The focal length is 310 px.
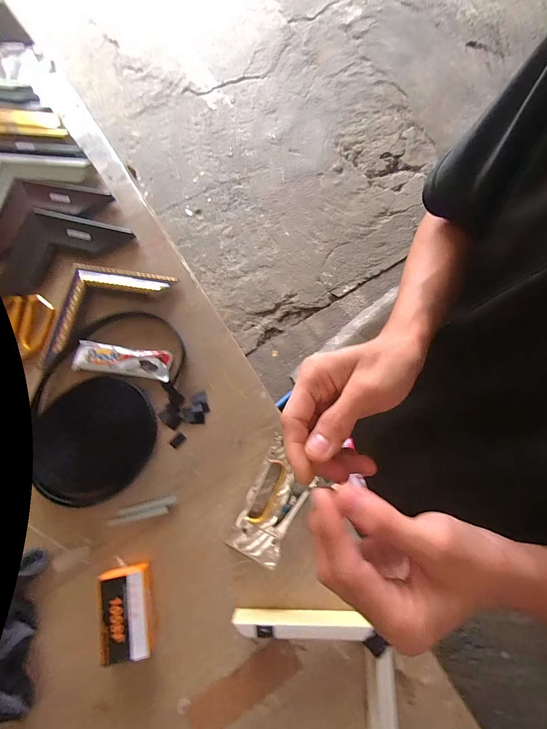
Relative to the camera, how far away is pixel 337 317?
1.44m

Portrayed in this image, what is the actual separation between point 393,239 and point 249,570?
1548 millimetres

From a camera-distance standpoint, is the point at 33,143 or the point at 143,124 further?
the point at 143,124

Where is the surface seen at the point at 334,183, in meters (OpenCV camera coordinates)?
(0.319, -0.951, 1.650)

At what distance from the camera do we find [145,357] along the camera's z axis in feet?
1.77

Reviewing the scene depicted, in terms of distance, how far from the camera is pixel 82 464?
48.1 cm

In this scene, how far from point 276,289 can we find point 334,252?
1.122ft

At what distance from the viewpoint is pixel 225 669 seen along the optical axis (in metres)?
0.44

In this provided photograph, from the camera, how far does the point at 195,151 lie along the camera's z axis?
1731 mm

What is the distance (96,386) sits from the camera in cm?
51.5

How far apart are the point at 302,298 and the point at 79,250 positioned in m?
1.01

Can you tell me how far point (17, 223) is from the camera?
608 mm

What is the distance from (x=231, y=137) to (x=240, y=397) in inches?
70.89

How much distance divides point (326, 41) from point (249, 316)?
75.20 inches

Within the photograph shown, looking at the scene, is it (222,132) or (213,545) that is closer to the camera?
(213,545)

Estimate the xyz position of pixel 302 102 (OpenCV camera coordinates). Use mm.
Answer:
(164, -1509, 1807)

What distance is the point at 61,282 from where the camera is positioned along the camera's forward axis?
0.59 m

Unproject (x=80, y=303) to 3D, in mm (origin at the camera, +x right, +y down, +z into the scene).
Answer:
(-343, -108, 559)

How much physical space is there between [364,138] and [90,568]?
6.966 feet

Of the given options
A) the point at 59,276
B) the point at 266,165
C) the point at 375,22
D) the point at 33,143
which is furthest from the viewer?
the point at 375,22

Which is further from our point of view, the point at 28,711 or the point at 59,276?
the point at 59,276

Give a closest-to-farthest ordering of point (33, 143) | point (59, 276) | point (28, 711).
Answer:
1. point (28, 711)
2. point (59, 276)
3. point (33, 143)

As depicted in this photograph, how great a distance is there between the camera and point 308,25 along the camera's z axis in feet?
6.59
